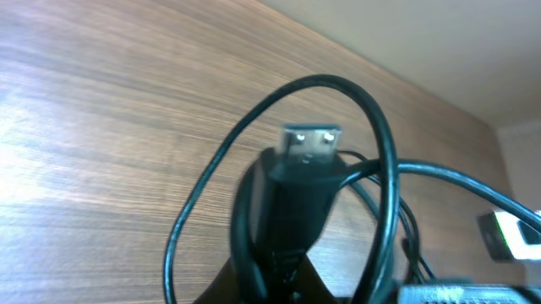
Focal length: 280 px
Give the depth of the spot at pixel [121, 89] relative to the camera. (in mm) Just the number. Answer: 317
From the camera, how far is the spot at pixel [145, 65], in mm? Just the number. Answer: 340
So how far away from us is the spot at pixel [452, 207] in this picture, in mm? Just the number. Answer: 606
Do you think the spot at pixel [106, 57] or the spot at pixel [24, 256] is closer to the camera? Answer: spot at pixel [24, 256]
If I drew a straight line from the spot at pixel [145, 65] to the spot at pixel [106, 57], how long would it be, in mm? Just the number. Answer: 43
How far off is the spot at pixel [492, 105] from whoever took this picture, in mm? Just the number. Answer: 754
For this image, determine the depth of the spot at pixel [108, 96]. (in mm) Just the number. Answer: 307
need distance the spot at pixel [108, 96] to the spot at pixel [24, 256]
(in mm) Just the number. Answer: 172
